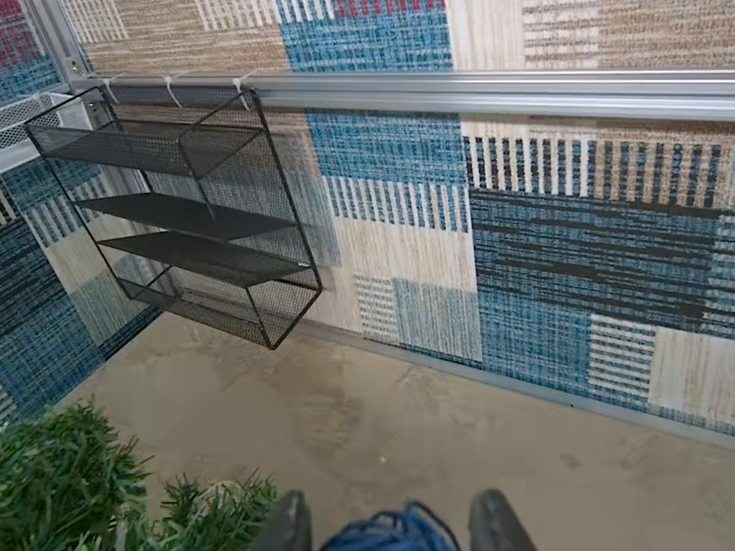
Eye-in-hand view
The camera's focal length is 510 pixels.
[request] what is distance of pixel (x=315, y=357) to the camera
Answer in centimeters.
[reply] Roughly 80.3 centimeters
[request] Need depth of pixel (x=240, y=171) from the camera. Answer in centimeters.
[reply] Roughly 78.1 centimeters
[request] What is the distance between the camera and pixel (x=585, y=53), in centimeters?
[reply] Roughly 45.1 centimeters
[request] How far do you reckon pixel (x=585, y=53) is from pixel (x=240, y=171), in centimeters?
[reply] Roughly 51.4 centimeters
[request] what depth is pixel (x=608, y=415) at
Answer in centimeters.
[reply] Roughly 61.7 centimeters
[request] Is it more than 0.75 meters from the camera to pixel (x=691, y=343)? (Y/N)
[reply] N
